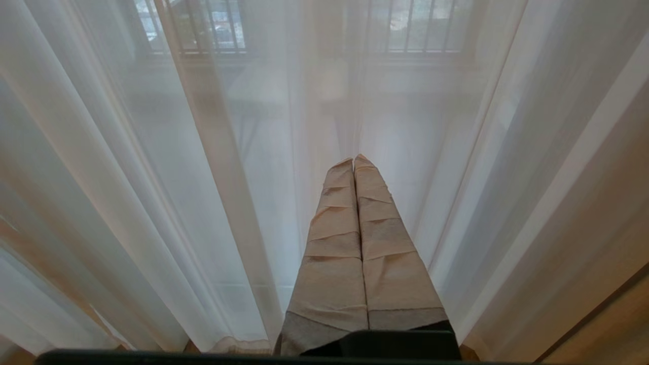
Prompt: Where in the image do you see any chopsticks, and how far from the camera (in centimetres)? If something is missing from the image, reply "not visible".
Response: not visible

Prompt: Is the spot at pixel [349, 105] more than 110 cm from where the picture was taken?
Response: No

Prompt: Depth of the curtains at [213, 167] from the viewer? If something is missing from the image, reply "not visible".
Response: Maybe 63.4 cm.

